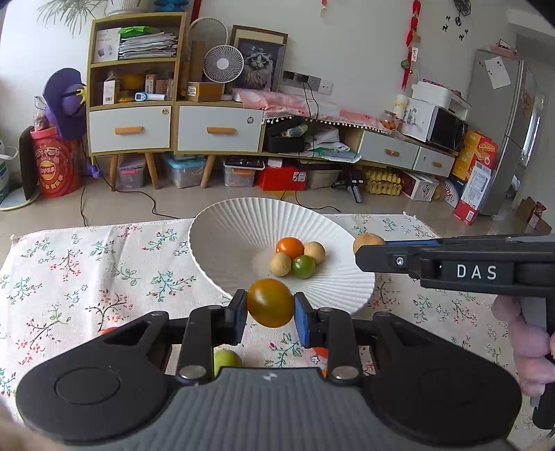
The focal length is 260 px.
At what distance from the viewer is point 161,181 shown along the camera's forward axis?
44.03 inches

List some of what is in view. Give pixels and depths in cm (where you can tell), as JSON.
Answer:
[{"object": "green fruit", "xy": [225, 359], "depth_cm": 17.9}, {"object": "brown fruit", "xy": [367, 240]}, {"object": "yellow-orange tomato", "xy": [270, 303], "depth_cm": 14.8}, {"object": "orange fruit", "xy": [289, 247], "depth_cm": 29.7}, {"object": "white ribbed bowl", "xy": [225, 239], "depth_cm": 29.1}, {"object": "floral tablecloth", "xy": [86, 270], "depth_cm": 24.6}]

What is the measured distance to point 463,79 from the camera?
133.7 cm

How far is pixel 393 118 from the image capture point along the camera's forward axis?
4.486 ft

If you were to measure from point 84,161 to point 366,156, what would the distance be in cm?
145.3

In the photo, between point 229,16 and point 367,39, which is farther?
point 367,39

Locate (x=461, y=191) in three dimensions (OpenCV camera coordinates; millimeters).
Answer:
(1474, -353, 1558)

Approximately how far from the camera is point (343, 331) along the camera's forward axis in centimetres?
8.8

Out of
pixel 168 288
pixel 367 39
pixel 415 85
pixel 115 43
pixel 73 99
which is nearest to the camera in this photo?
pixel 168 288

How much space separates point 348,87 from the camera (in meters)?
1.276

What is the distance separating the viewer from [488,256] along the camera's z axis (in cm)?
7.4

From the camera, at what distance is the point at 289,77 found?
116.7 cm

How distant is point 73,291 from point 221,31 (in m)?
1.223

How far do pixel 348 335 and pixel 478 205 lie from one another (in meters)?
1.918

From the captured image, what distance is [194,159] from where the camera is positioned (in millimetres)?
1108

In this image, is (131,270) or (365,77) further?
(365,77)

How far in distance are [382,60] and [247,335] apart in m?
1.679

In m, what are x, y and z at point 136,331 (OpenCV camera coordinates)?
(-0.050, 0.035, 0.083)
